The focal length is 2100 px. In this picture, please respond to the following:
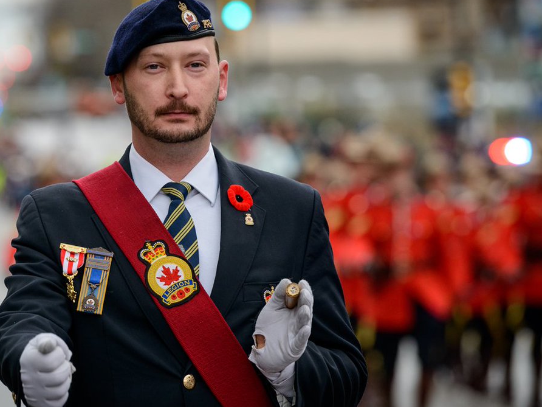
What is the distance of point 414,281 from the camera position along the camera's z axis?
16679mm

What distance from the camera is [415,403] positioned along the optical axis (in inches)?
744

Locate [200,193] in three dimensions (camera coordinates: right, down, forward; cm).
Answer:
(-18, -3, 550)

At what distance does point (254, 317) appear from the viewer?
206 inches

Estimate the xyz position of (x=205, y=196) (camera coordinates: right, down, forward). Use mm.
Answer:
(-173, -19, 5507)

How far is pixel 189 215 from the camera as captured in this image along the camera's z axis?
542cm

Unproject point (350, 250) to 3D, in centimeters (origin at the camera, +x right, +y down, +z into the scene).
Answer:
(64, 38, 1668)

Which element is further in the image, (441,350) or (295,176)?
(295,176)

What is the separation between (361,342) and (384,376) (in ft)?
3.14

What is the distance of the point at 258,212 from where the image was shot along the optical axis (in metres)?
5.54

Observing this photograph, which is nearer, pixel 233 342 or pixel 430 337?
pixel 233 342

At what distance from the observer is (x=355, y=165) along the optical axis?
1846cm

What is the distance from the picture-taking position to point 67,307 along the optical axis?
5.14 m

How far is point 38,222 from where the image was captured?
5.27m

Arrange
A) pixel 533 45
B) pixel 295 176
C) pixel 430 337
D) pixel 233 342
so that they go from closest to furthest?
pixel 233 342, pixel 430 337, pixel 295 176, pixel 533 45

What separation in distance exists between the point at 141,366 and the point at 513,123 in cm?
7493

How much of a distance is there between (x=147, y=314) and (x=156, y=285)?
77 millimetres

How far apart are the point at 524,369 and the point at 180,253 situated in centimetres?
1767

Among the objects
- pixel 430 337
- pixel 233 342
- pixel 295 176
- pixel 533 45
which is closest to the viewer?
pixel 233 342

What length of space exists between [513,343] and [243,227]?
48.3ft

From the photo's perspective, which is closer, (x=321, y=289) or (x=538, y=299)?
(x=321, y=289)

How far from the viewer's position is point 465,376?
20.8 metres

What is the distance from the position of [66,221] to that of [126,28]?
520 millimetres
